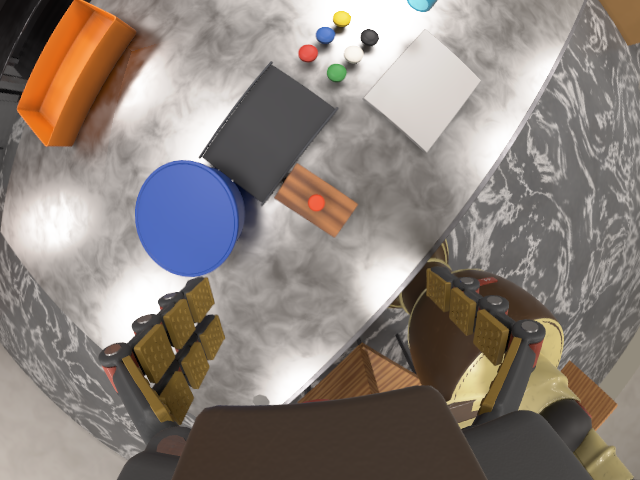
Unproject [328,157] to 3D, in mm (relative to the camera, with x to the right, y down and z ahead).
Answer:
(16, -153, 501)

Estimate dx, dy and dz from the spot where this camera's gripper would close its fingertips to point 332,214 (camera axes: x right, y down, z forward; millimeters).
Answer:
(21, -79, 323)

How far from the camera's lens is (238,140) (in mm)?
475

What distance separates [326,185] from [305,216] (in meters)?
0.066

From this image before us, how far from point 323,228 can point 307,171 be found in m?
0.104

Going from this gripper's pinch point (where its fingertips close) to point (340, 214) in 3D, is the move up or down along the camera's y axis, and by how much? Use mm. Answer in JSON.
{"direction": "up", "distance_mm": 80}

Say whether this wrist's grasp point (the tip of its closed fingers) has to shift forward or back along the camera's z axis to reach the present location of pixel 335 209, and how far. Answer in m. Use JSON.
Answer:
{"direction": "forward", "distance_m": 0.321}

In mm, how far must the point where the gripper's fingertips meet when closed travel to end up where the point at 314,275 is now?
392

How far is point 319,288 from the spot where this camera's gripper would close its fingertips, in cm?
40.3

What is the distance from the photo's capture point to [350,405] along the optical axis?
28mm

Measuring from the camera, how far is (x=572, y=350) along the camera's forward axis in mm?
1823

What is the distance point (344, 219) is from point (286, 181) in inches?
4.79

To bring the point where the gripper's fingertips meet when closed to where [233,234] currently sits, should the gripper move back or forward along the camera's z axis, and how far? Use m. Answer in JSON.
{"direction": "forward", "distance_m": 0.276}

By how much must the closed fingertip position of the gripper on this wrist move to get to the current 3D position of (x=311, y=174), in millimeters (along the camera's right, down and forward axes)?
(-15, -147, 306)

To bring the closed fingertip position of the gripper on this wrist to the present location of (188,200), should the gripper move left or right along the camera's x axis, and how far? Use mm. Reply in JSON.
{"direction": "left", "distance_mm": 220}

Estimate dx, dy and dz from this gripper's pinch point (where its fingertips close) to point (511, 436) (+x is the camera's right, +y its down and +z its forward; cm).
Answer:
(3.4, 0.1, -13.2)

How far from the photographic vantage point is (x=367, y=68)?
459mm

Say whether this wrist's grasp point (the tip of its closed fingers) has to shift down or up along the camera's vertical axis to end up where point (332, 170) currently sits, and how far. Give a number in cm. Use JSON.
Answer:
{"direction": "up", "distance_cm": 16.4}

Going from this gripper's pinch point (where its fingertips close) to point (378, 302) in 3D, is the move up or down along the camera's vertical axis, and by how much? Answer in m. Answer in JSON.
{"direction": "down", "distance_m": 0.098}

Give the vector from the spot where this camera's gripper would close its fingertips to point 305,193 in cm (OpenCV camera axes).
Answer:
(-2.6, -11.5, 31.3)
